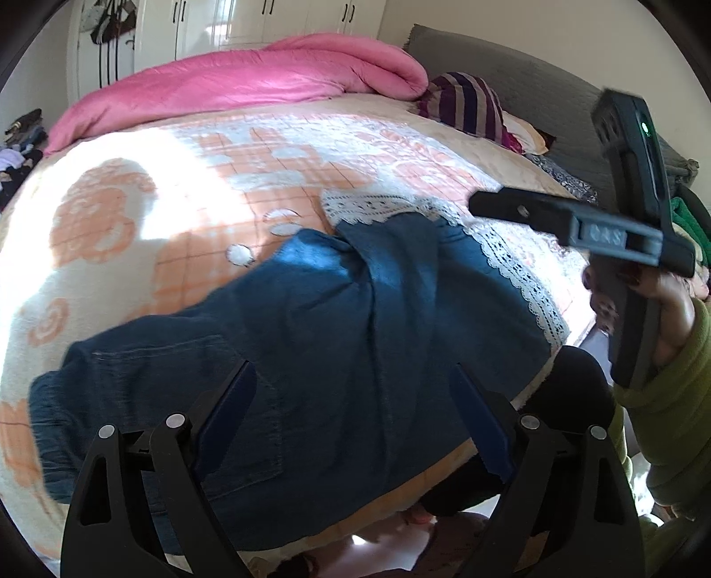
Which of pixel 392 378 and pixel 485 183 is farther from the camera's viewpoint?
pixel 485 183

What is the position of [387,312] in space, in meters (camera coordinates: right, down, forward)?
(0.028, 0.015, 0.217)

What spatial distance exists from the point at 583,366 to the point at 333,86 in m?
1.112

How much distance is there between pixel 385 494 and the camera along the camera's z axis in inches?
5.91

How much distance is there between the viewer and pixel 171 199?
0.284 metres

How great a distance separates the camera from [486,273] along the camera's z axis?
29.1cm

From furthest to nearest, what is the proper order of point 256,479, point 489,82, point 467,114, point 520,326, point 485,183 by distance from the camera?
point 489,82 → point 467,114 → point 485,183 → point 520,326 → point 256,479

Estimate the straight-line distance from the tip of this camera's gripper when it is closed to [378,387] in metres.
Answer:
0.067

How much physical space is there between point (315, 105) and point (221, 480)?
0.927 meters

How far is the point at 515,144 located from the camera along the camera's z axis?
0.909 metres

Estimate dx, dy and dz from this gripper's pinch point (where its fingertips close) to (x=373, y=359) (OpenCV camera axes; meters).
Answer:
(0.015, 0.014, 0.068)

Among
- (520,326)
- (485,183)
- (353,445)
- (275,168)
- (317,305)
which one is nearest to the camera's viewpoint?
(353,445)

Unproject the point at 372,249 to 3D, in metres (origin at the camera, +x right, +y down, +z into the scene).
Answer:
(0.018, -0.040, 0.249)

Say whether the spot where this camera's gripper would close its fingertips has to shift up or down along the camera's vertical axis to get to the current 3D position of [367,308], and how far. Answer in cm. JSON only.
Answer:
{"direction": "up", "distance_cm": 2.3}

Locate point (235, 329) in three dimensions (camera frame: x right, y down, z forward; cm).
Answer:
(-8.2, 2.5, 17.7)

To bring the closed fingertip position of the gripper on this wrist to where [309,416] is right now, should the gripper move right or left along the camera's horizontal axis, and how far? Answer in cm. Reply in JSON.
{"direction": "left", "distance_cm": 2.8}

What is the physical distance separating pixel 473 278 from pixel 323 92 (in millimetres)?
893

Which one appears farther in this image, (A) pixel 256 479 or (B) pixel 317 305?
(B) pixel 317 305

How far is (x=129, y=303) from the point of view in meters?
0.184

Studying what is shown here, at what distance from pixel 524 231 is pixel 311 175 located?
0.366 metres

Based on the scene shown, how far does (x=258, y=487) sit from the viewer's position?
125 mm

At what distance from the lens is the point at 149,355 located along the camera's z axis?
0.454ft

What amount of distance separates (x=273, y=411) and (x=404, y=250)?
18.3 cm

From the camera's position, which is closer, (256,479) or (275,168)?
(256,479)

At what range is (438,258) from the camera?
28.6 centimetres

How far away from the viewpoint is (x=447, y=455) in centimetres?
17.4

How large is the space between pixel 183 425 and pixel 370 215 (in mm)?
284
